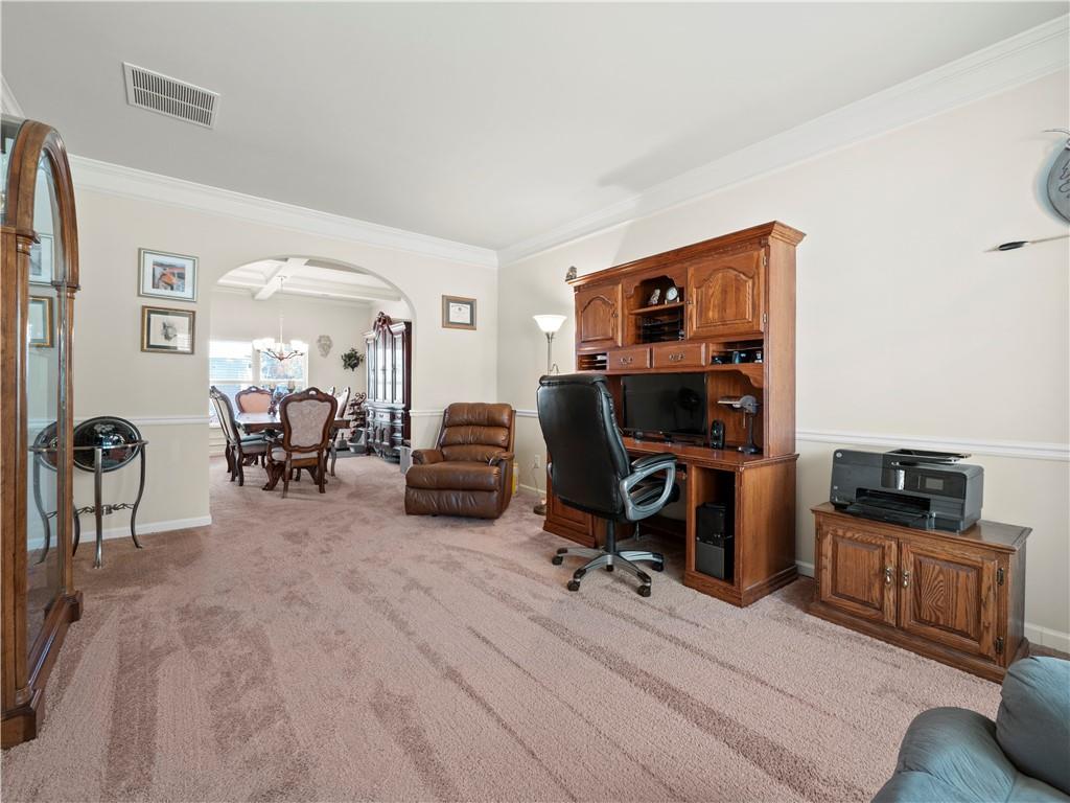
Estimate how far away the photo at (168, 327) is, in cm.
336.9
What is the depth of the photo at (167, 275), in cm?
336.3
